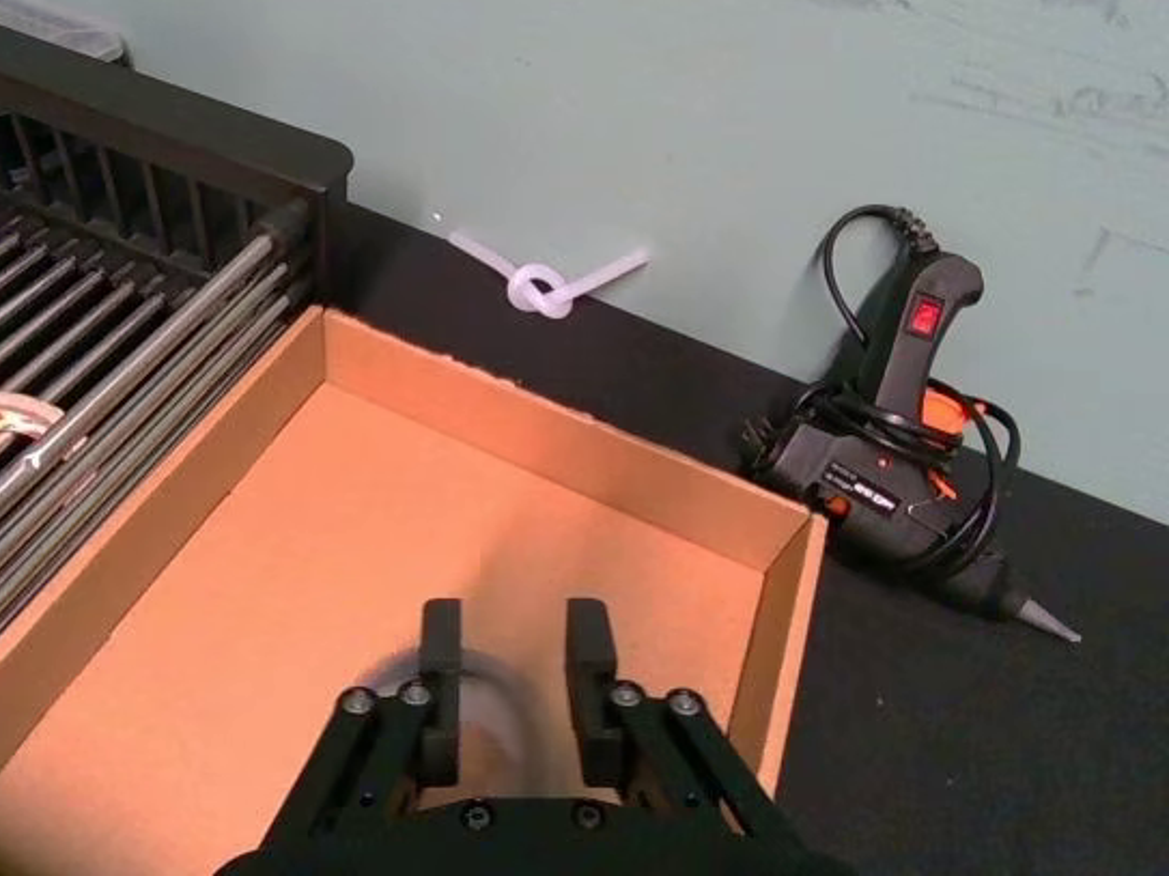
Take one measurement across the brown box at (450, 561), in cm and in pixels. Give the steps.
Real size ≈ 24.3 cm
Edge pixels: (6, 629), (802, 509)
Size in pixels = sqrt((802 - 6)^2 + (629 - 509)^2) = 805 px
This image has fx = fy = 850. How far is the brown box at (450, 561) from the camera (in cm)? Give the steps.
Distance = focal length * real size / size in pixels = 850 * 24.3 / 805 = 25.7 cm
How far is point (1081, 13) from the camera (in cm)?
24.7
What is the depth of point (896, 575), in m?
0.308
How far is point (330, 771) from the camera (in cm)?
14.2
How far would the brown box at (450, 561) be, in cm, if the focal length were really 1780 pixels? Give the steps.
Distance = focal length * real size / size in pixels = 1780 * 24.3 / 805 = 53.7 cm
